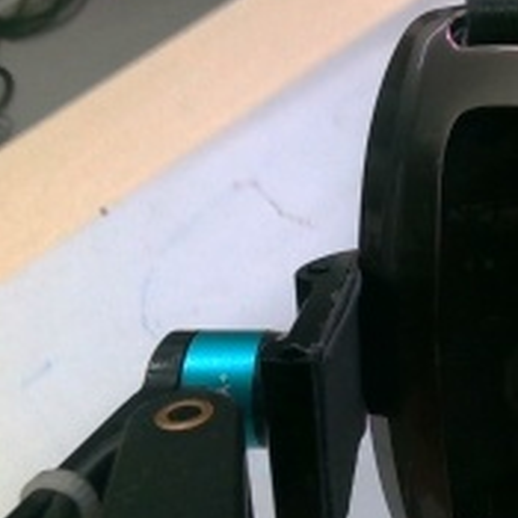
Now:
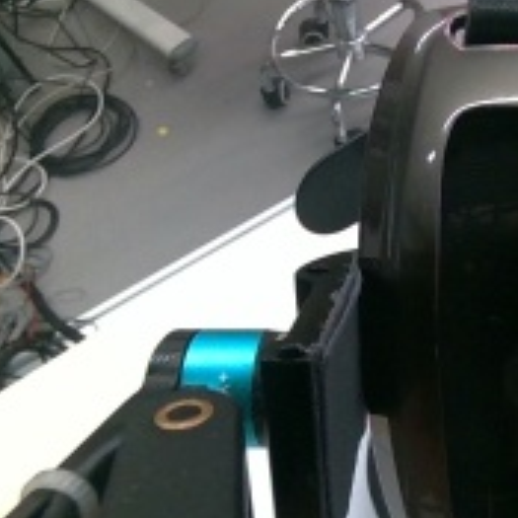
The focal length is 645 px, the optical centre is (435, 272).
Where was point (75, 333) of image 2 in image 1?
hidden
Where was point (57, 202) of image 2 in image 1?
[10, 67]
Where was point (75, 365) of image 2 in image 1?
[73, 122]
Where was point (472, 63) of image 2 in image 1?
moved
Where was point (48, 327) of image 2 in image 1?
hidden
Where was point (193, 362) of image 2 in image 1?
on the gripper
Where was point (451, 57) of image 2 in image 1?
moved
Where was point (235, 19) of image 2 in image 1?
out of view
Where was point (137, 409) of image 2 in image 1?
on the gripper
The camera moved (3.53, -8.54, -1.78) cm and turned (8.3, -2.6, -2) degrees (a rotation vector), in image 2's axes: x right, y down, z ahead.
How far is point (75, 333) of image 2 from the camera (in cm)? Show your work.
Same point in image 1: hidden, so can't triangulate
Depth by eye ≈ 106.3 cm
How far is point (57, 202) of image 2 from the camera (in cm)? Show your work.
Same point in image 1: (10, 67)
Lens distortion: too large to triangulate
Depth by eye ≈ 122.3 cm
